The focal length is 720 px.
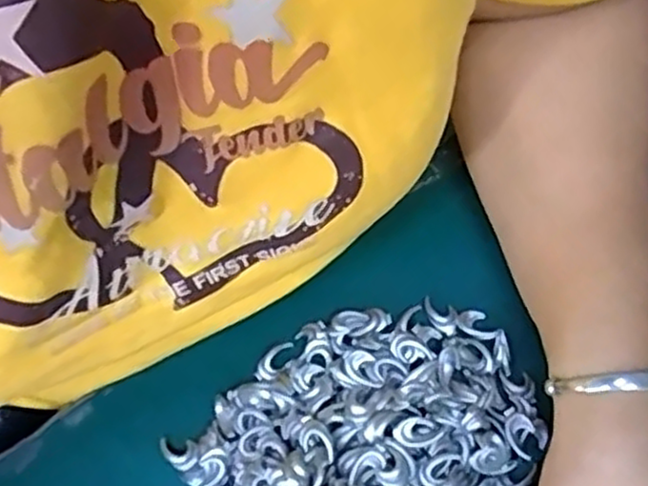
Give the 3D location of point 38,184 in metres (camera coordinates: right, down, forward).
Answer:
(-0.070, -0.015, 0.199)

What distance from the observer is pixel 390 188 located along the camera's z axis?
0.260m

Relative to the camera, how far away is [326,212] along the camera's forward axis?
249mm

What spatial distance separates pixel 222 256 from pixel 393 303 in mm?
103

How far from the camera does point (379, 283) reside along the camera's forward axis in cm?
33.7

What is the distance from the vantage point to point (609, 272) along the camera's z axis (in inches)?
10.21

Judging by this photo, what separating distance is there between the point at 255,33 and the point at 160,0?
0.023 metres

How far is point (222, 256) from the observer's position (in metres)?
0.254

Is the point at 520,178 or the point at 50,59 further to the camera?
the point at 520,178

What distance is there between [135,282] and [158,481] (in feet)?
0.373

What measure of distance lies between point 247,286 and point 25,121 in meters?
0.103

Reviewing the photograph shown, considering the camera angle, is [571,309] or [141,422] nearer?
[571,309]

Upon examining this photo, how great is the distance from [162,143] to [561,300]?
0.149 m

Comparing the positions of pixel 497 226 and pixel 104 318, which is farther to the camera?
pixel 497 226

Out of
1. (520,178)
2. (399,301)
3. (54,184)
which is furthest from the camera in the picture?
(399,301)

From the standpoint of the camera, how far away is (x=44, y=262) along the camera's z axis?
8.69 inches

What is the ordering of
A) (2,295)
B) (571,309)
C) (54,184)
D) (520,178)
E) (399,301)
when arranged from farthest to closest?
1. (399,301)
2. (520,178)
3. (571,309)
4. (2,295)
5. (54,184)

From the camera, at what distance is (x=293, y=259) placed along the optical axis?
0.867 ft

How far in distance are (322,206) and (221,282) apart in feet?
0.152

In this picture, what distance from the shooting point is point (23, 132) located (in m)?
0.190

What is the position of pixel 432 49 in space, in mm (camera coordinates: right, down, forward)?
(33, -58, 212)

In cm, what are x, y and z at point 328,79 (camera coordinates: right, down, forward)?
(0.2, -4.7, 21.0)

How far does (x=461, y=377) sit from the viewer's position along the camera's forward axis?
0.308m
